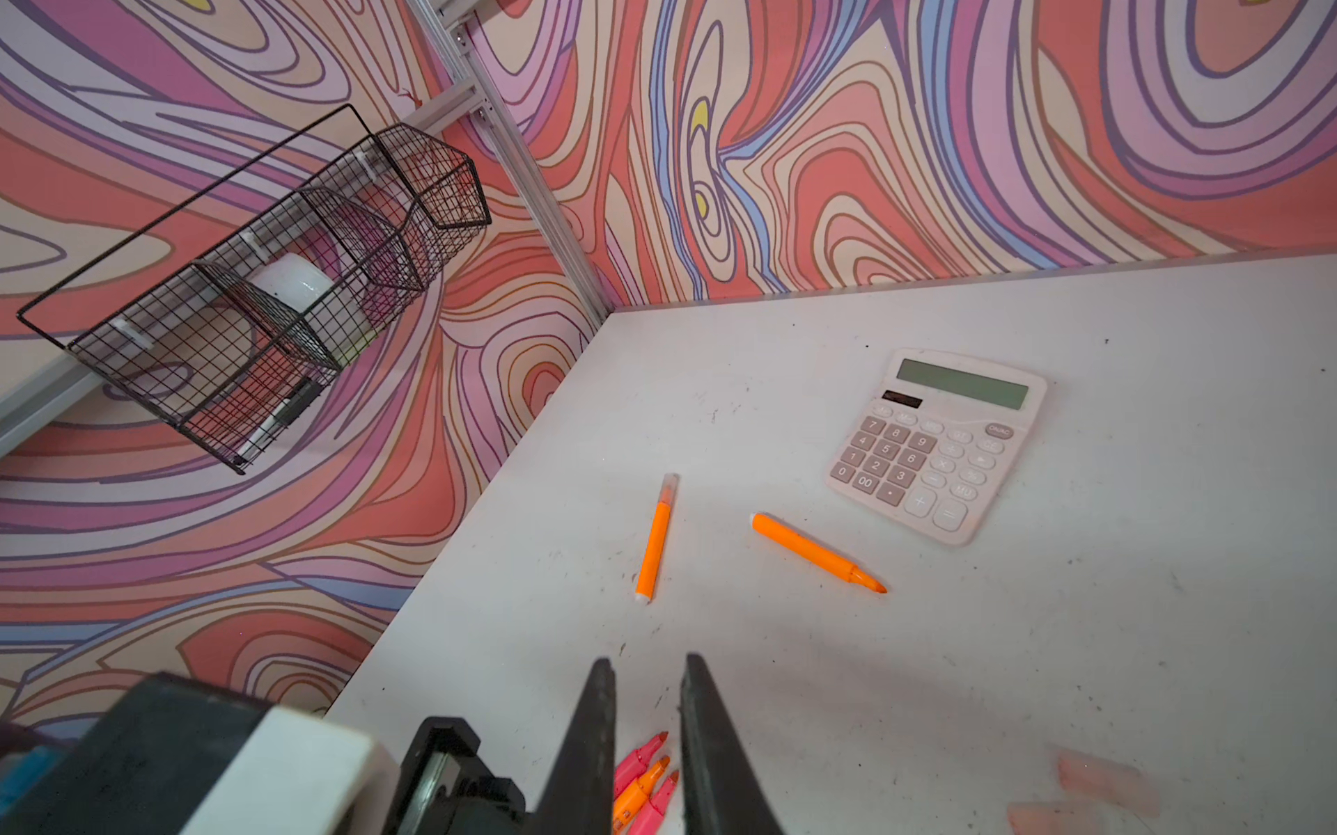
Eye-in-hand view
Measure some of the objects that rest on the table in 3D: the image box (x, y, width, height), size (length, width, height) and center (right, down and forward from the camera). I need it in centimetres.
1. pink calculator: [827, 349, 220, 197], [14.6, 11.2, 4.0], [22.0, 1.8, 40.6] cm

